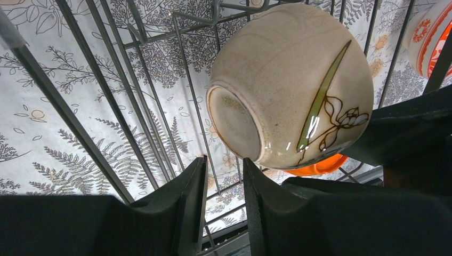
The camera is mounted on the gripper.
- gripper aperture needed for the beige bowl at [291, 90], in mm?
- That'd be about 104 mm.
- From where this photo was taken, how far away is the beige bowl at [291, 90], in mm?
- Approximately 117 mm.
